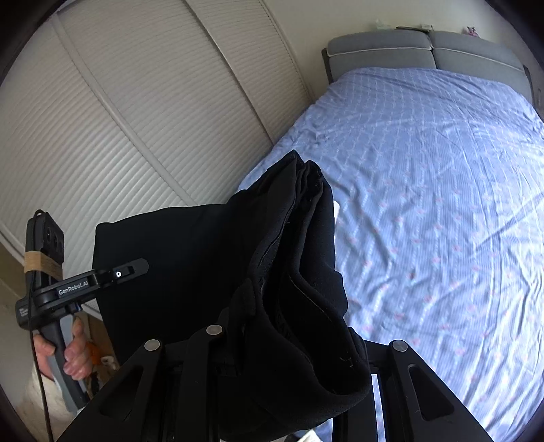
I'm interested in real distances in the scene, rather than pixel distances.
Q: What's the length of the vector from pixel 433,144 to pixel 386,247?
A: My estimate is 0.449 m.
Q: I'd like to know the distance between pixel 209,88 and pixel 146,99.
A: Roughly 0.468 m in a straight line.
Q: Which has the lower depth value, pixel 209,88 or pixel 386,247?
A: Pixel 386,247, I think.
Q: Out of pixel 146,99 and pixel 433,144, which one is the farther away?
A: Pixel 146,99 is the more distant one.
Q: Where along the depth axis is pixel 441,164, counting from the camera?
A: I'd estimate 0.453 m.
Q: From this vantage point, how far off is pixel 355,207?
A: 0.507 m.
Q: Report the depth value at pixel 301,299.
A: Pixel 301,299 sits about 0.091 m away.
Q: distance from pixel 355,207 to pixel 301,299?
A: Around 0.468 m.
